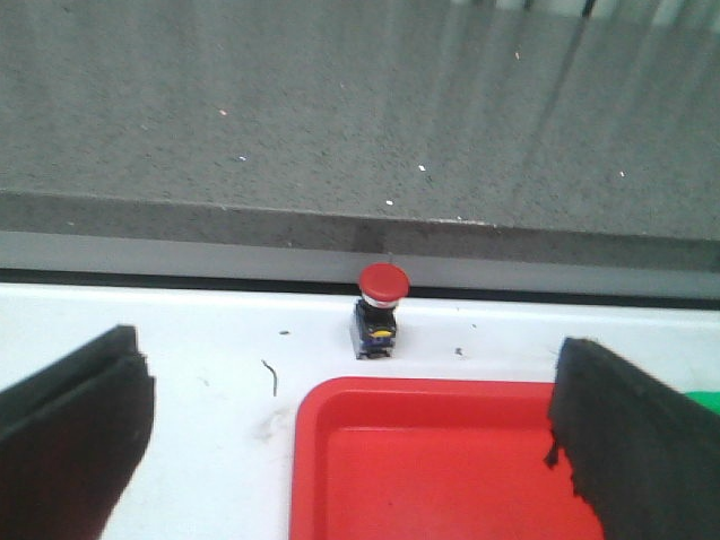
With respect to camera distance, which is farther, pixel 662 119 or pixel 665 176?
pixel 662 119

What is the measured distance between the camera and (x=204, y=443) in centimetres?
38.7

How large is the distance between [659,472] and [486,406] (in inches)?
13.69

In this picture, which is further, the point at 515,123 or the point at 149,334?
the point at 515,123

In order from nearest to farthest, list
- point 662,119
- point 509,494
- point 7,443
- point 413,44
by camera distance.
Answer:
point 7,443
point 509,494
point 662,119
point 413,44

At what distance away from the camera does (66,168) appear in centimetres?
43.8

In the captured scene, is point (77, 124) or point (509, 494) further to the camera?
point (77, 124)

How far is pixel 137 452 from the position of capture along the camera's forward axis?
0.294 ft

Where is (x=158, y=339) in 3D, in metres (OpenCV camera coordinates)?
(-0.160, 0.055, 0.446)

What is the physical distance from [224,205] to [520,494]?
29.8 cm

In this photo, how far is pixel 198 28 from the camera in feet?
2.264

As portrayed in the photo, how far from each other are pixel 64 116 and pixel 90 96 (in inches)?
1.68

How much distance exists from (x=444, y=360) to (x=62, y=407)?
41.3 cm

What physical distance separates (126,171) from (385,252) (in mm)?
222

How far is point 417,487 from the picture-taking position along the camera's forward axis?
0.379 meters

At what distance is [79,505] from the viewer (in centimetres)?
7.6

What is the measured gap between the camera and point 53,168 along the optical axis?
0.435 meters

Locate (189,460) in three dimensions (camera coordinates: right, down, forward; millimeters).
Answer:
(-113, 126, 377)

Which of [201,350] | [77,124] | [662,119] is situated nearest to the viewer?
[201,350]

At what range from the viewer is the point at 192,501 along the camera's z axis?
1.171ft

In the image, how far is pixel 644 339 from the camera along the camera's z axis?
515 millimetres

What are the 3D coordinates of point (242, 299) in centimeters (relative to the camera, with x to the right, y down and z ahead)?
(-10.3, 2.6, 48.9)

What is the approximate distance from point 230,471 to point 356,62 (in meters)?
0.495
